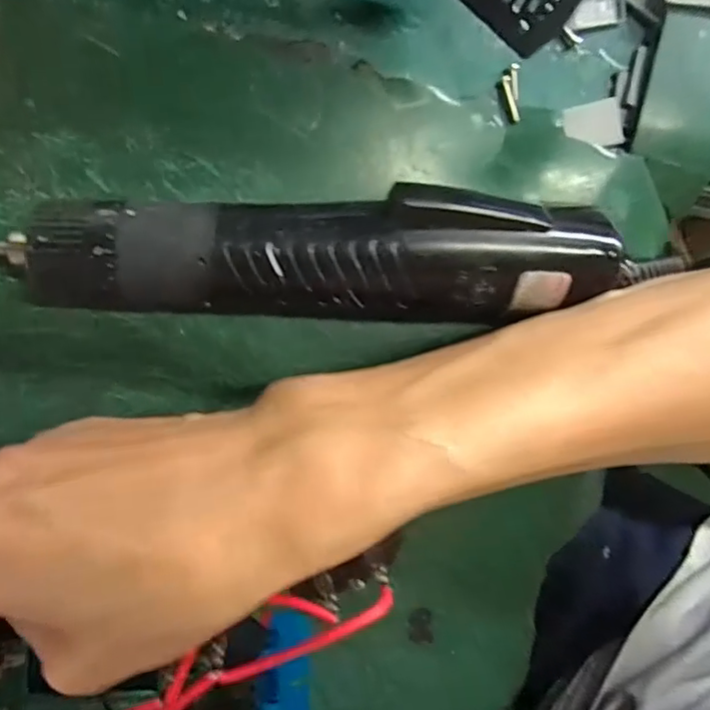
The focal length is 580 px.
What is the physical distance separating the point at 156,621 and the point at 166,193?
0.470 feet

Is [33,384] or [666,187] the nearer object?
[33,384]

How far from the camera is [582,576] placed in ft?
1.322

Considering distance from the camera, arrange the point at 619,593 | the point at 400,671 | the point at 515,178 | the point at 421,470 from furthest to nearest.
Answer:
1. the point at 619,593
2. the point at 400,671
3. the point at 515,178
4. the point at 421,470

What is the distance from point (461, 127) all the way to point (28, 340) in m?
0.185

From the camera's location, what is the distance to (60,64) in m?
0.192

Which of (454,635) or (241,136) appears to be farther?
(454,635)

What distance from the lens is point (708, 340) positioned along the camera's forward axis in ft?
0.572

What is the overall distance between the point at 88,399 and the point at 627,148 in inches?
8.98

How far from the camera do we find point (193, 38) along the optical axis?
201 mm

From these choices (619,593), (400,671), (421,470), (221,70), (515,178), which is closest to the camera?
(421,470)

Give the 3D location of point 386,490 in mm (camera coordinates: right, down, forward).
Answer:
(7, 33, 147)

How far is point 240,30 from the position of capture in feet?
0.668

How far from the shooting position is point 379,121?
218 millimetres

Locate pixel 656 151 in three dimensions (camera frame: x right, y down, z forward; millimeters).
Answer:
(113, -78, 231)

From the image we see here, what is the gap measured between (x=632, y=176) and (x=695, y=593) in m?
0.281

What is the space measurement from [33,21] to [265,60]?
0.279ft

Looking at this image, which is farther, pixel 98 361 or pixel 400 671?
pixel 400 671

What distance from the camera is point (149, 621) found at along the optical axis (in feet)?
0.480

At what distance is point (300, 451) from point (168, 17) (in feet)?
0.545

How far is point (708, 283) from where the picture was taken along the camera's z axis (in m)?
0.196

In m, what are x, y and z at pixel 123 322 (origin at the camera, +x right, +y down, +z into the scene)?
(-0.089, -0.013, 0.211)

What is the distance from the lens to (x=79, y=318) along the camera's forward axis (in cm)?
20.7
